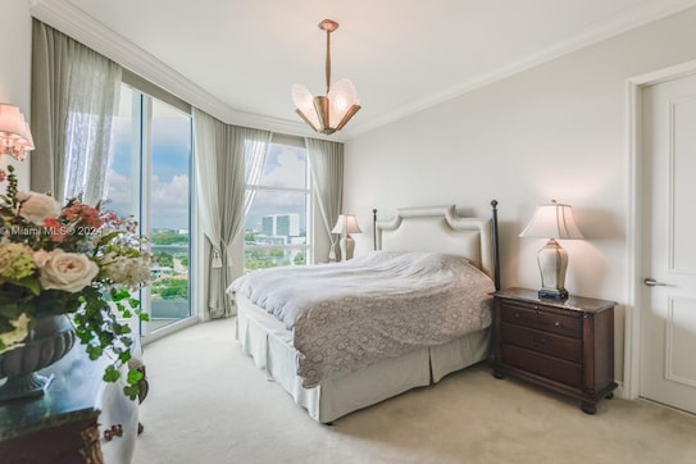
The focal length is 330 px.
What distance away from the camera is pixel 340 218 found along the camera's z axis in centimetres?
514

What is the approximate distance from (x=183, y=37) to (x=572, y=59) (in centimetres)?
338

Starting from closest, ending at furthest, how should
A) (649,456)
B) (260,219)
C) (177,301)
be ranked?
1. (649,456)
2. (177,301)
3. (260,219)

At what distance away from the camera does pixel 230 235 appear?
472cm

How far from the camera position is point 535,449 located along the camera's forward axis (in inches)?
77.4

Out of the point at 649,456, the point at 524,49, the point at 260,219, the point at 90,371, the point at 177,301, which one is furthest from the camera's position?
the point at 260,219

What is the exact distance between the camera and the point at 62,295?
2.79 feet

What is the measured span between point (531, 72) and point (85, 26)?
12.7 ft

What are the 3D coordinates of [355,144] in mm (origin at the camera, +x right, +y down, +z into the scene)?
(123, -1464, 5536)

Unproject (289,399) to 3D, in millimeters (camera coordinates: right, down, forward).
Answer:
(-462, 1304, 2580)

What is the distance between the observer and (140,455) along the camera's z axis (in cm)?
192

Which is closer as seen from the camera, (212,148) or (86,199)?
(86,199)

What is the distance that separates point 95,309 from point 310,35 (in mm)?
2695

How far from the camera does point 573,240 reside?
2830 millimetres

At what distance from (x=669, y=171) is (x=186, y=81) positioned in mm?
4549

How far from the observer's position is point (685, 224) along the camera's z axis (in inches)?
92.9

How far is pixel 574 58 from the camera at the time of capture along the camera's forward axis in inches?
113

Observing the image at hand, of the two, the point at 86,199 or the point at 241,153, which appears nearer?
the point at 86,199

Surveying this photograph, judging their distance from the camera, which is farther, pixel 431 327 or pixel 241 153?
pixel 241 153

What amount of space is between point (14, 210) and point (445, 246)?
351cm

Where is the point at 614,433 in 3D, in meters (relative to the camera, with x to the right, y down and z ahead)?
(1.70, 1.29, 2.11)

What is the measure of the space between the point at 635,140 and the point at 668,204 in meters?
0.53

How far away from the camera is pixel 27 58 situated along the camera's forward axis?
7.51ft
